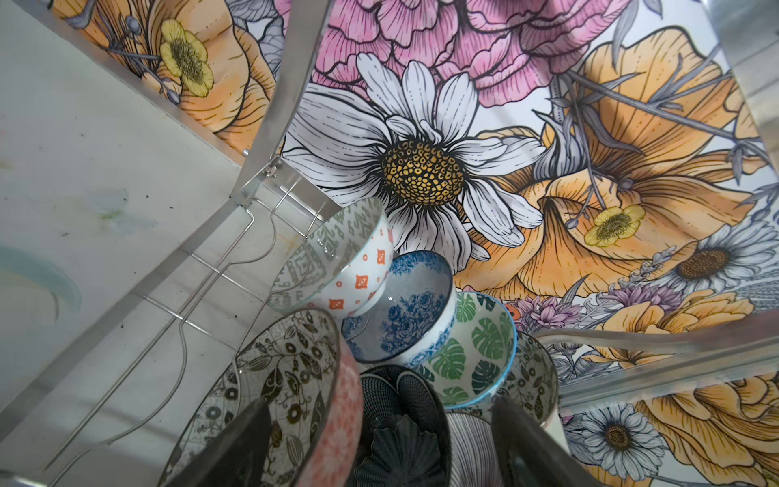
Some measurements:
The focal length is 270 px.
**left shift needed to align gripper with the blue floral bowl seen at column 399, row 333?
A. No B. Yes**
A

**Question for the scene: gripper goes 200 mm ahead in its facing direction — is the leaf bowl seen at column 466, row 371 still beyond it?
A. Yes B. No**
B

**What's the along-axis gap between the gripper tips and the blue floral bowl seen at column 399, row 333?
A. 154 mm B. 74 mm**
A

